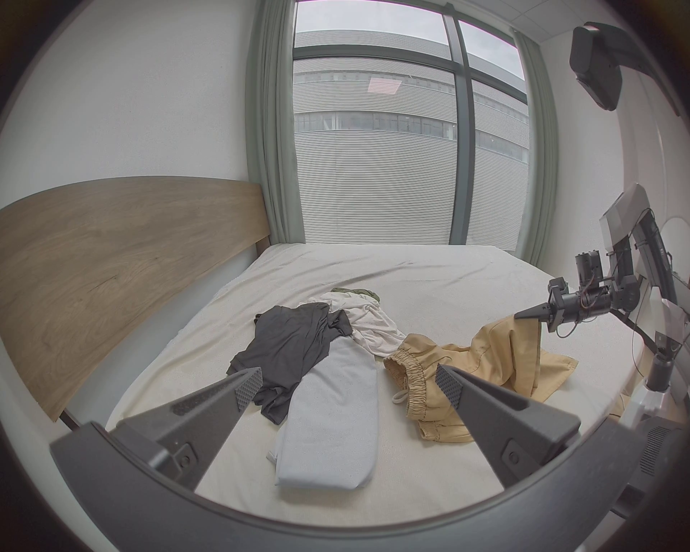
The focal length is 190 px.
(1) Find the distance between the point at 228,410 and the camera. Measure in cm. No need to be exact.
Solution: Maybe 6 cm.
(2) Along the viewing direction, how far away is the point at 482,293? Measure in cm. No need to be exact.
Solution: It's 68 cm away.
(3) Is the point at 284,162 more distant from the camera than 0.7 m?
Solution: Yes.
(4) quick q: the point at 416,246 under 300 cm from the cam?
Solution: Yes.
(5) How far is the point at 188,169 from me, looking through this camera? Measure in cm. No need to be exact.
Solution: I'd estimate 57 cm.
